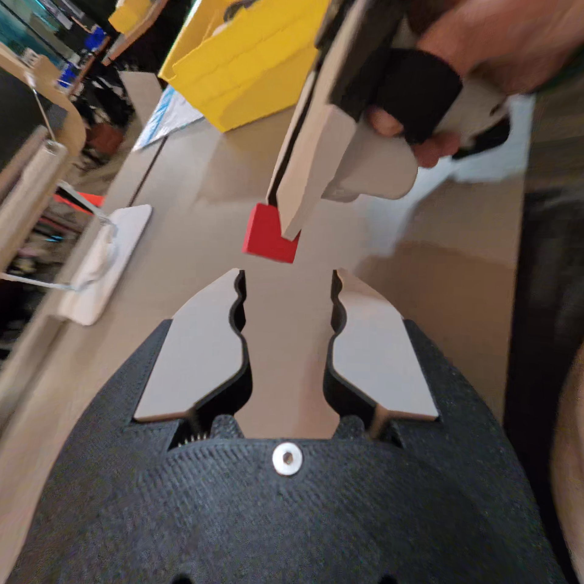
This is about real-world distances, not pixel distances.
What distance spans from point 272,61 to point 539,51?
0.869ft

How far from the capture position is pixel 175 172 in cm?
44.4

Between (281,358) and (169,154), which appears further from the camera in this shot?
(169,154)

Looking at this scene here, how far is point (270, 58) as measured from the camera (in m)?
0.273

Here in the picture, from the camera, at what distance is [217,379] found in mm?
70

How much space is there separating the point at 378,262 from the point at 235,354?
0.148 m

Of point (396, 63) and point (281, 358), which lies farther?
point (281, 358)

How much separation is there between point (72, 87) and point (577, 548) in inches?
187.59

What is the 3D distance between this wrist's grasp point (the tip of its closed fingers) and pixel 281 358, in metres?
0.087

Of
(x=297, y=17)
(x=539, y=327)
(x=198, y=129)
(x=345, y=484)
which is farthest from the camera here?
(x=198, y=129)

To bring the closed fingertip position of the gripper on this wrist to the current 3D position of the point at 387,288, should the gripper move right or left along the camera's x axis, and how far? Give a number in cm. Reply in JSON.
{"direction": "right", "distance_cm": 7.2}

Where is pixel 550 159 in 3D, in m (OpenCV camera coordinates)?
(0.854, -0.437, 0.809)

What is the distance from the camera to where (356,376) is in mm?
71

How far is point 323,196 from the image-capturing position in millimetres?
163

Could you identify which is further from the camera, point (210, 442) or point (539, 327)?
point (539, 327)

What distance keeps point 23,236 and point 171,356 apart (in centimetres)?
38.4

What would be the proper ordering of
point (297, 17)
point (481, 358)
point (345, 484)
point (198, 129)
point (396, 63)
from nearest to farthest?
point (345, 484) < point (396, 63) < point (481, 358) < point (297, 17) < point (198, 129)

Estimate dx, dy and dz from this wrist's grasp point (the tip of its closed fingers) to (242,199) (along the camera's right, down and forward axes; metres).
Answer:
(-0.061, -0.108, 0.166)

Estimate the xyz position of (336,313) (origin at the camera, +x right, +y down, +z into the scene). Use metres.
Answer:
(0.018, 0.008, 0.096)

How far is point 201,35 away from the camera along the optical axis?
0.361 m

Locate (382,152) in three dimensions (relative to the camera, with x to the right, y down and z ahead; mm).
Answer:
(41, -63, 111)

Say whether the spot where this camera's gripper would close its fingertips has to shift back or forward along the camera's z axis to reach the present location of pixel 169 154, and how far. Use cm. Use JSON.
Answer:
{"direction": "forward", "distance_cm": 34.3}

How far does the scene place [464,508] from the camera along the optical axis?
0.142 ft

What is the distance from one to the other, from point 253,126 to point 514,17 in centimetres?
33.9

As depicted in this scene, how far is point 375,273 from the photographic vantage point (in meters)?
0.190

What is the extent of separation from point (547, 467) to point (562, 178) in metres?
1.032

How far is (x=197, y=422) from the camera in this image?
0.063 metres
